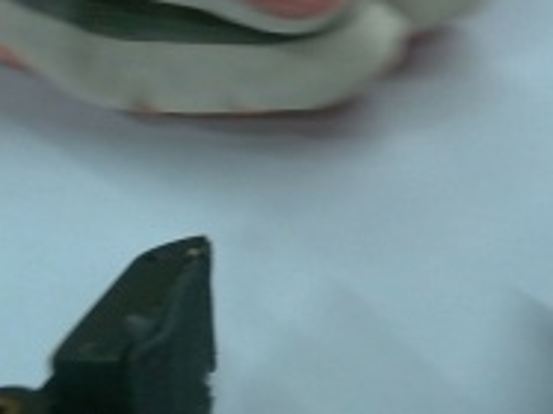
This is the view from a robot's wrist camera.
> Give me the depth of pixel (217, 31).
12.6 cm.
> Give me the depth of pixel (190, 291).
8.5 cm.
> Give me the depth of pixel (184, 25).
12.8 cm.
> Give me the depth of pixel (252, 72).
12.7 cm.
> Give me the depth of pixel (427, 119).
14.6 cm.
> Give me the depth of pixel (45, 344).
12.6 cm.
